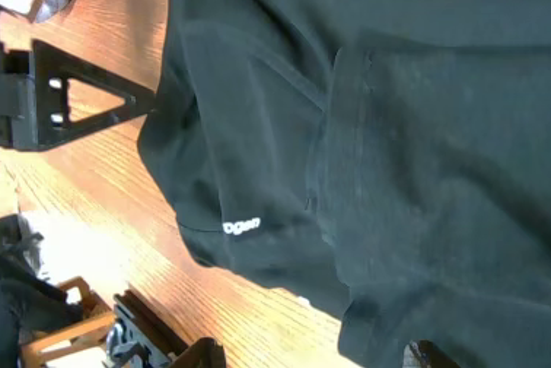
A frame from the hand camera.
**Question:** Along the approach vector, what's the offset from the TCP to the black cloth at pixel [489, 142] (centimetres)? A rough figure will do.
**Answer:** 14 cm

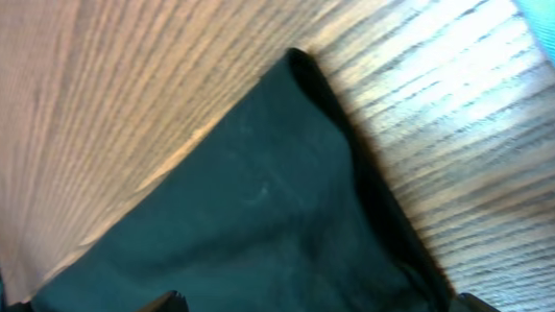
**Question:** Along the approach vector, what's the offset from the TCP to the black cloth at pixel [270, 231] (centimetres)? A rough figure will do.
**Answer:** 7 cm

